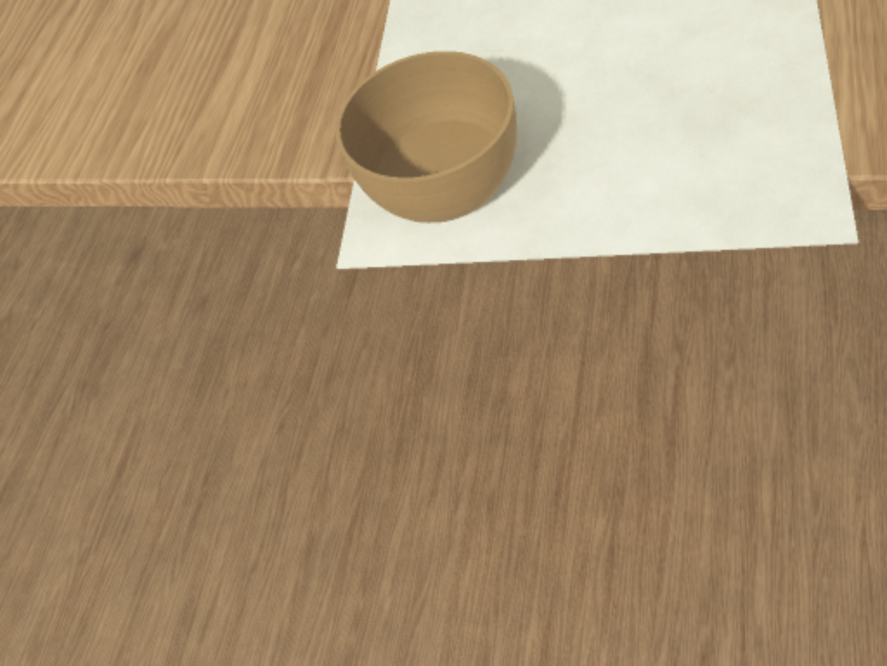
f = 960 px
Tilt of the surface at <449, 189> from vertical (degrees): 4
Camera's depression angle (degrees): 54
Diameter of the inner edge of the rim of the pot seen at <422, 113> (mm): 102
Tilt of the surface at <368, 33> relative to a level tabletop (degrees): 0
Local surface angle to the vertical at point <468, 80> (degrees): 6
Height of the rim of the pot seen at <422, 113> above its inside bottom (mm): 47
